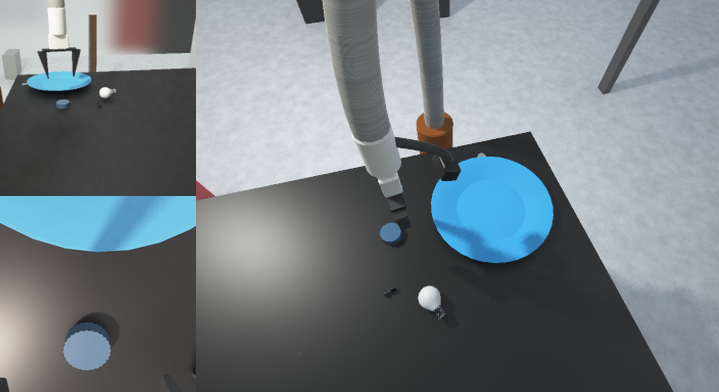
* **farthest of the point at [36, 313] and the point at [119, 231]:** the point at [36, 313]
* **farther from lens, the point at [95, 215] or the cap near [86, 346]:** the cap near [86, 346]
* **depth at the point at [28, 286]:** 0.176 meters
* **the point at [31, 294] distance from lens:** 0.178 meters
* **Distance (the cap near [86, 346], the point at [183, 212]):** 0.125 meters
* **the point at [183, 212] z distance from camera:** 0.143 meters
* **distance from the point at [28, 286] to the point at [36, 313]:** 0.024 meters
